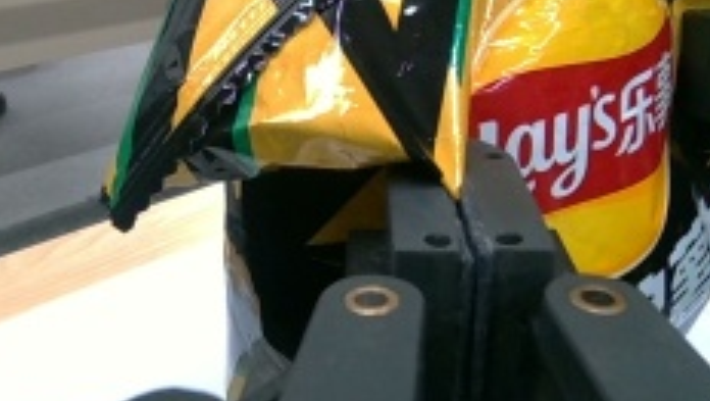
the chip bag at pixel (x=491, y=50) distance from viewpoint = 11.4 cm.
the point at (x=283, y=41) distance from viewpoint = 9.6 cm.
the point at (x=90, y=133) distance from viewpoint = 177.0 cm.
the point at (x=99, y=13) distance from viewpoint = 143.8 cm.
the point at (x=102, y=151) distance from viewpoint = 170.2 cm.
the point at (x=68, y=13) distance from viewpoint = 140.2 cm.
